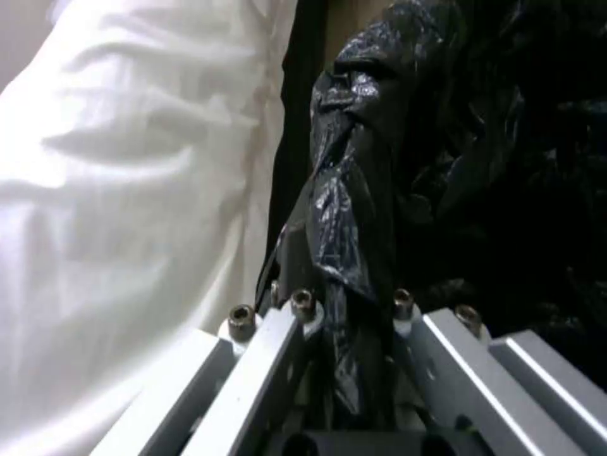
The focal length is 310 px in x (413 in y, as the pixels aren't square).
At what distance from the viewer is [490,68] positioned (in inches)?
6.10

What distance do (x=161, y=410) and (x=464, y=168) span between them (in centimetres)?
15.3

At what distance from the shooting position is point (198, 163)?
11.84 inches

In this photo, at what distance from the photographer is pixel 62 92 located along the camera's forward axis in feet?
0.812

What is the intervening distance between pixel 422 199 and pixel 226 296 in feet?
0.639

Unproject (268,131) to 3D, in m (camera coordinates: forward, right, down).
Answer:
(0.415, -0.045, -0.096)

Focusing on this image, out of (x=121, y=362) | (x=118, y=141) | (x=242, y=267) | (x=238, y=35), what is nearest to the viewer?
(x=121, y=362)

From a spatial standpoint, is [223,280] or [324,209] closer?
[324,209]

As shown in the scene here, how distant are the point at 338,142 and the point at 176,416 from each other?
3.34 inches

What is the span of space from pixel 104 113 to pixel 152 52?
0.077m

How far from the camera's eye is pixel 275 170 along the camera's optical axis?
1.674 ft

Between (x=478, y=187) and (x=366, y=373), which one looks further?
(x=478, y=187)

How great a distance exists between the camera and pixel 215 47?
0.362 meters

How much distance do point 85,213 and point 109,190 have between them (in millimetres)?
22

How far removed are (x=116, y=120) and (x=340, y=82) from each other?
8.41 inches

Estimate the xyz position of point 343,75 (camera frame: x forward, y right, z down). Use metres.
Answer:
(0.132, 0.018, -0.048)

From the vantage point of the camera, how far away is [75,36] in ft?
0.907

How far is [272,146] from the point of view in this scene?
0.422 m

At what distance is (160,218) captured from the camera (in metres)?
0.256

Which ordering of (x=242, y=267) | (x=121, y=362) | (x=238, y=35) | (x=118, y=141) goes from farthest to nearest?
(x=238, y=35) → (x=242, y=267) → (x=118, y=141) → (x=121, y=362)

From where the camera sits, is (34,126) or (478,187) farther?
(34,126)

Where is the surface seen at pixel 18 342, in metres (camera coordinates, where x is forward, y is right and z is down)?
(0.179, -0.165, 0.051)

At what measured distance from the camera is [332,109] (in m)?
0.125
